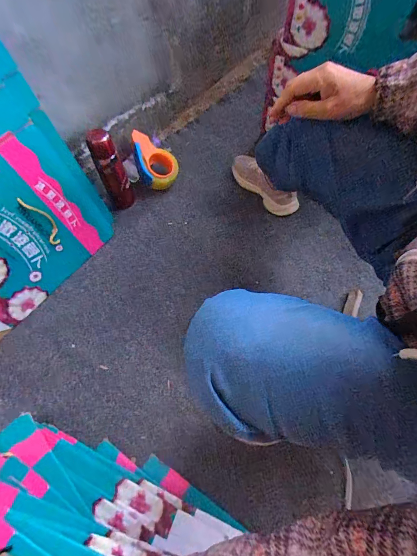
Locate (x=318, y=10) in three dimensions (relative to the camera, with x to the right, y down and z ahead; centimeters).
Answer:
(25.4, -61.7, 68.7)

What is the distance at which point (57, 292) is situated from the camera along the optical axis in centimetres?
80.1

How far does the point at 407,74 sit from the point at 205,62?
0.991 m

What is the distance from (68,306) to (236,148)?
2.757 ft

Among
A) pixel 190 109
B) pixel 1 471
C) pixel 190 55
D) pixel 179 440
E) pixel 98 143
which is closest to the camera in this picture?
pixel 1 471

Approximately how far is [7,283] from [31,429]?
340mm

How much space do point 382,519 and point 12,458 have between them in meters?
0.581

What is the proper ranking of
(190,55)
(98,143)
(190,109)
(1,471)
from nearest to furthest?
(1,471)
(98,143)
(190,55)
(190,109)

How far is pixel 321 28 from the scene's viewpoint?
0.736 meters

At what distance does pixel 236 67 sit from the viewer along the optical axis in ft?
3.984

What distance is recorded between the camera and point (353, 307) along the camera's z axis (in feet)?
2.365

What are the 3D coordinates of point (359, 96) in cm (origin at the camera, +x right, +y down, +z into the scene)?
(18.7, -22.5, 36.8)

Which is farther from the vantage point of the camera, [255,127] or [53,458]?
[255,127]

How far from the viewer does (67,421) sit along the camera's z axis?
0.643 m

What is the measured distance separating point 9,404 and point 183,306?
1.469ft

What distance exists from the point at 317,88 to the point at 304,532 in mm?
488

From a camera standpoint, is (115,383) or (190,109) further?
(190,109)

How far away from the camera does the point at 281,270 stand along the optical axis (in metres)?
0.809

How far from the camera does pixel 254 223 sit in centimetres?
87.6

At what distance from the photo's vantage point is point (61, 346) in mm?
733

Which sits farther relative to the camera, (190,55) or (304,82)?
(190,55)

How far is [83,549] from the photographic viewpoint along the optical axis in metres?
0.418

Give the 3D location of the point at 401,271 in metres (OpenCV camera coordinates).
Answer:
(0.230, -0.007, 0.354)
